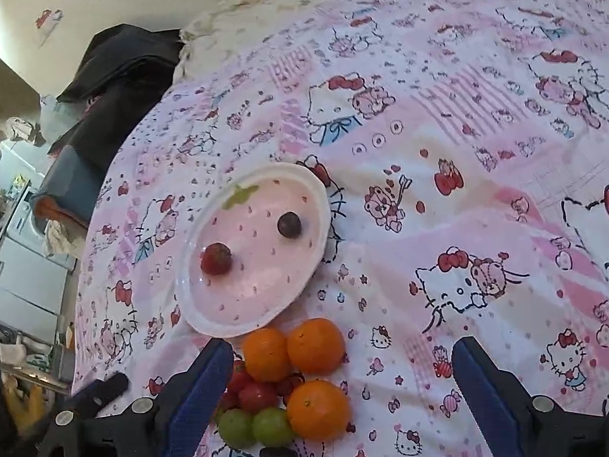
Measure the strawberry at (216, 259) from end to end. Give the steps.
Actual size ~ 3.6 cm
Endpoints: (216, 242), (216, 276)
Apparent size = 276 - 242 = 34 px
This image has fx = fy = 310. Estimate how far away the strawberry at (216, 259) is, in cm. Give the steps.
Depth = focal length * actual size / apparent size = 310 * 3.6 / 34 = 32.8 cm
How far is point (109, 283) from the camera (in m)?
0.384
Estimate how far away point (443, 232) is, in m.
0.232
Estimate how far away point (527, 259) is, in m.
0.177
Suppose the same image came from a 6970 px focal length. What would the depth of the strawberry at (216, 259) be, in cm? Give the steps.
Depth = focal length * actual size / apparent size = 6970 * 3.6 / 34 = 738.0 cm
